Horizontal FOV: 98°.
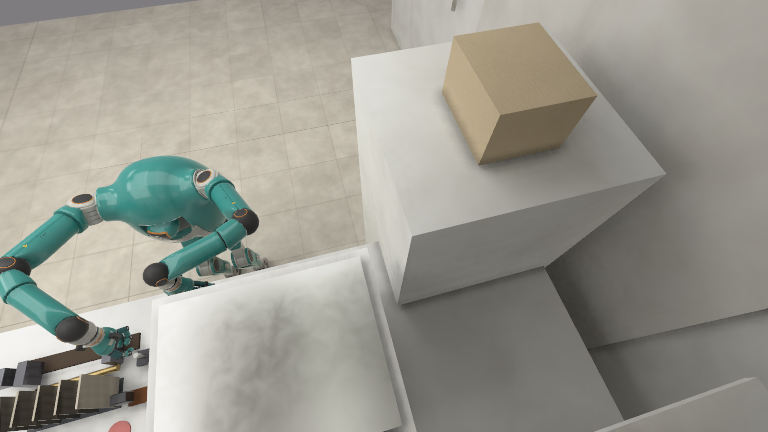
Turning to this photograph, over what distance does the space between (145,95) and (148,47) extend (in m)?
0.737

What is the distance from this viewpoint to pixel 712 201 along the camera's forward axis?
0.952 meters

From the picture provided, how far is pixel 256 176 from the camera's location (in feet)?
9.119

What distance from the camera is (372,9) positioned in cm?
391.8

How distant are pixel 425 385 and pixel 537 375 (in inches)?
16.79

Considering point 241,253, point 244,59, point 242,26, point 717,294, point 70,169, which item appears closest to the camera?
point 717,294

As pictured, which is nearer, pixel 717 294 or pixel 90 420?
pixel 717 294

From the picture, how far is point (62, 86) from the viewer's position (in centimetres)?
323.9

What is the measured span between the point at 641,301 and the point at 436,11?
2.305 m

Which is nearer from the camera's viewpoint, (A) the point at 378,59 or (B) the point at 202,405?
(B) the point at 202,405

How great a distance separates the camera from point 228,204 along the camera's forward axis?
3.906ft

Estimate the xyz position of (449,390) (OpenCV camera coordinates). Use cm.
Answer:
(24.1, 64.3, 123.6)

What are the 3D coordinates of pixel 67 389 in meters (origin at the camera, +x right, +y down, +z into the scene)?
(-1.022, 0.560, 1.083)

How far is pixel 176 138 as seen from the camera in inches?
116.42

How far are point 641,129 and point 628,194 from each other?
32.9cm

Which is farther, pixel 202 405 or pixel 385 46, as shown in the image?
pixel 385 46

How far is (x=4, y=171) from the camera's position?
276.3cm

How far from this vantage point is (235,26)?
3725 mm

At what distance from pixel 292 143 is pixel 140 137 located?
134.2cm

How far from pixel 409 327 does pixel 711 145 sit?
110.5 cm

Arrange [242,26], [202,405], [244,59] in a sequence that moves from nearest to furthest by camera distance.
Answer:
[202,405], [244,59], [242,26]

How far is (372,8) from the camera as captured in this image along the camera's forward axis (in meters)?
3.927

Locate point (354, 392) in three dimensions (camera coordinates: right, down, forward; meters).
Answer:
(-0.072, 0.432, 0.821)
